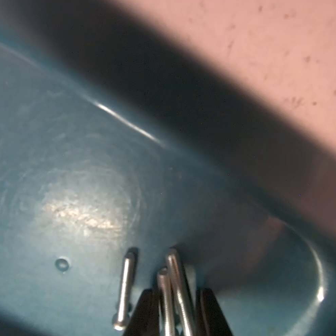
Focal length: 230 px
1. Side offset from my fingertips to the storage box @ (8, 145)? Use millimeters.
65 left
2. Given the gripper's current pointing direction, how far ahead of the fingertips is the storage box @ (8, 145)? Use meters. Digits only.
0.015
